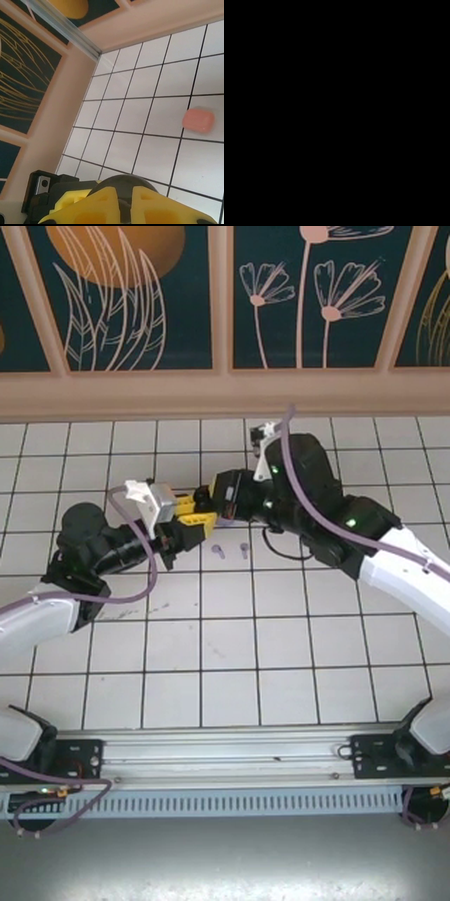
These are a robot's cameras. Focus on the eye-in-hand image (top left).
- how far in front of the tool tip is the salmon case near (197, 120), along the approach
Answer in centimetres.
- 28.6 cm.
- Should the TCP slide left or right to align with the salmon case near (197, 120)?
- Right.
